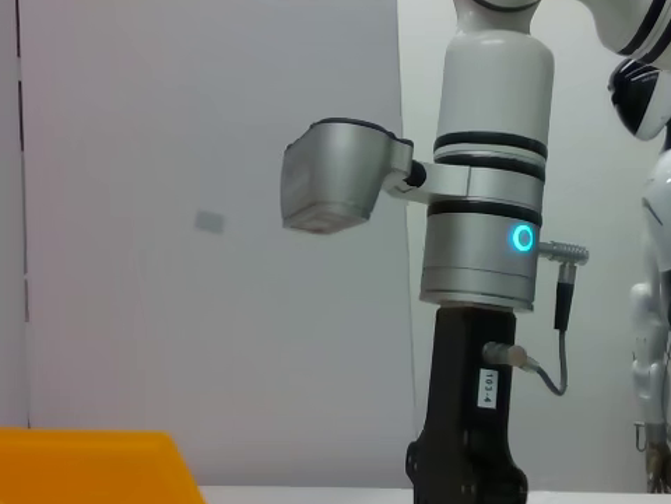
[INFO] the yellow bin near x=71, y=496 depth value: 52.4 cm
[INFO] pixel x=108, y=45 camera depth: 89.3 cm
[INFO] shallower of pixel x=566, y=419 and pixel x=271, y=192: Pixel x=271, y=192
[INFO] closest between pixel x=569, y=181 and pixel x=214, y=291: Pixel x=214, y=291
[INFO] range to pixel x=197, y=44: 87.8 cm
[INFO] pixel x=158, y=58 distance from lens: 88.5 cm
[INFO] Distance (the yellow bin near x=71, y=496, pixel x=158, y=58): 50.1 cm
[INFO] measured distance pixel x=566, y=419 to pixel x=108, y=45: 214.9 cm
